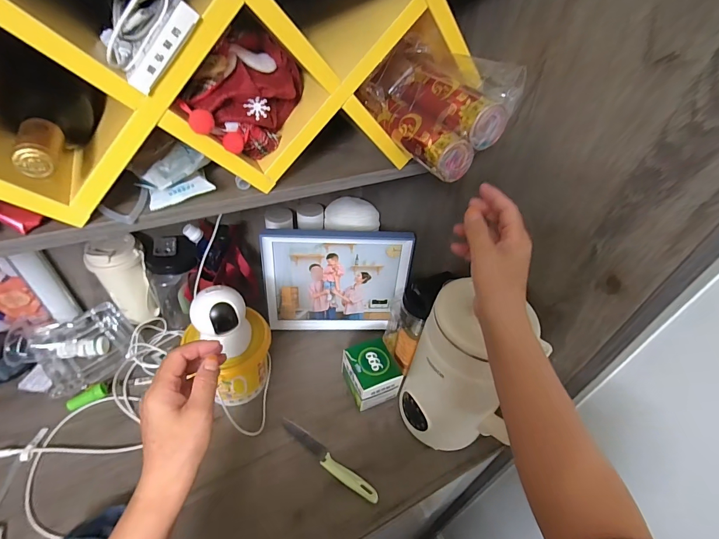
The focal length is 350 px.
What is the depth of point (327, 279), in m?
0.683
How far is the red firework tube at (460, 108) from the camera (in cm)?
40.1
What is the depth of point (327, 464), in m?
0.555
